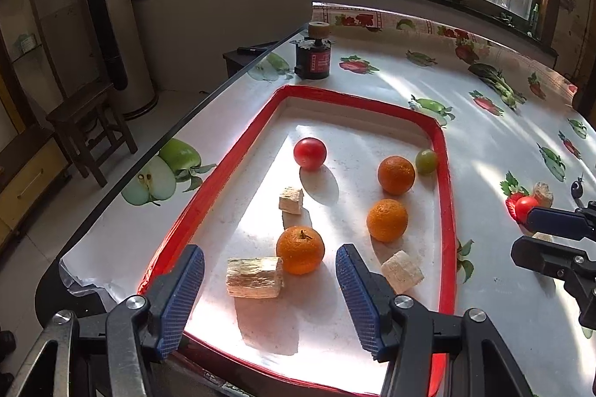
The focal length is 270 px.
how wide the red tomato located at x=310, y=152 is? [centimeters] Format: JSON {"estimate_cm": 3.2}
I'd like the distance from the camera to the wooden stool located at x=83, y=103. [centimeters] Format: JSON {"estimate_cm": 112.3}
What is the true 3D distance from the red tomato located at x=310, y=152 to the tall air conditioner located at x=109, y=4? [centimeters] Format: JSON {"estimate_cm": 179.0}
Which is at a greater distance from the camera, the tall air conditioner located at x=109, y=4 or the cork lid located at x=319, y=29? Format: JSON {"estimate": "tall air conditioner"}
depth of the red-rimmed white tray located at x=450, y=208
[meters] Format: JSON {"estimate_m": 0.192}
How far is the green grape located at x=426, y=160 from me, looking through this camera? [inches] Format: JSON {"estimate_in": 9.6}
